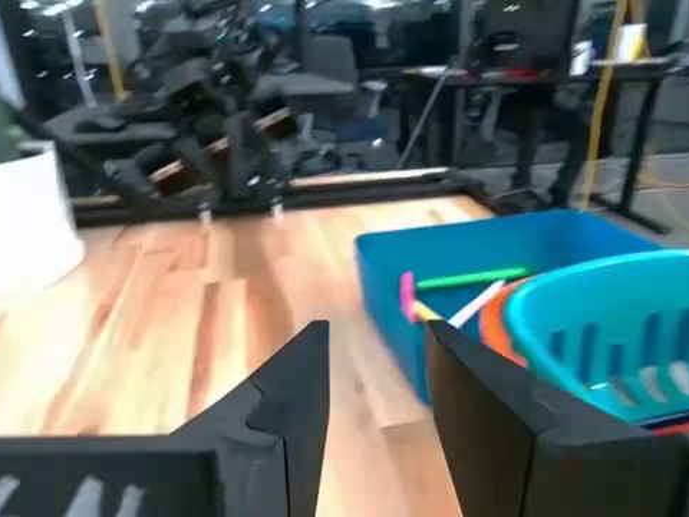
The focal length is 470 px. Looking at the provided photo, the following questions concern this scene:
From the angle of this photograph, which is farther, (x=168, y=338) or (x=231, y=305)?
(x=231, y=305)

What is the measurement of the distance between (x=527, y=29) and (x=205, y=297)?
235.2 centimetres

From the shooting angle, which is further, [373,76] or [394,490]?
[373,76]

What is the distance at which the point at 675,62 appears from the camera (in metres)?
2.565

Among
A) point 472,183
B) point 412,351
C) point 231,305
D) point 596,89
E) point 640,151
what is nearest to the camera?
point 412,351

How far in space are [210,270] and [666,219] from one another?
11.094 feet

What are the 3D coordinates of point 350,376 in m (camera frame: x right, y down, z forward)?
(0.005, 0.093, 0.366)

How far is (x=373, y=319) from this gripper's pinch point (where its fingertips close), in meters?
0.322

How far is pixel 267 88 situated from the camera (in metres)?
0.522

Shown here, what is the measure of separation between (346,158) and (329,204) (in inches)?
125.28

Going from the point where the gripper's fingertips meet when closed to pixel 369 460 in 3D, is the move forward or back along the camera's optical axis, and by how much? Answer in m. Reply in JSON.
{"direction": "forward", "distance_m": 0.182}

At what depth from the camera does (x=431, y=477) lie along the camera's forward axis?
0.916 ft

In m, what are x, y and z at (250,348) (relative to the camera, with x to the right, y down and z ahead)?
(-0.081, 0.078, 0.402)

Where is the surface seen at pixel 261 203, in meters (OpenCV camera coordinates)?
(-0.129, -0.086, 0.726)

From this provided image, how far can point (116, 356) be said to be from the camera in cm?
39.4

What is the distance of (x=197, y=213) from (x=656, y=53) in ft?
10.321

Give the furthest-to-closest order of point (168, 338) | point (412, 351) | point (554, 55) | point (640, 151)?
point (640, 151) > point (554, 55) > point (168, 338) > point (412, 351)

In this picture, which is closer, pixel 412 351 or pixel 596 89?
pixel 412 351

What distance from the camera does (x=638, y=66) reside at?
2553mm

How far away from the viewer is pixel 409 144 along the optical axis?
3.536 metres

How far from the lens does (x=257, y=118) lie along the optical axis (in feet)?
1.705

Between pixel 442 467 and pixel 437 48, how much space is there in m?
3.778

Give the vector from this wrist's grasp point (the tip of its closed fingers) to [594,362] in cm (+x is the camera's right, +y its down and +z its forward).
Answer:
(16.8, 5.5, 22.1)

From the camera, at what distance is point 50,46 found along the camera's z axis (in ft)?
10.431

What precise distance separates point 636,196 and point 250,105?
12.359 ft

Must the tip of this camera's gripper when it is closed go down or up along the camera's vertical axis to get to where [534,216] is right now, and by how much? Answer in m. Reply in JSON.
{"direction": "up", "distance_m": 0.063}

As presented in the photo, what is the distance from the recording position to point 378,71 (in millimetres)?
3627
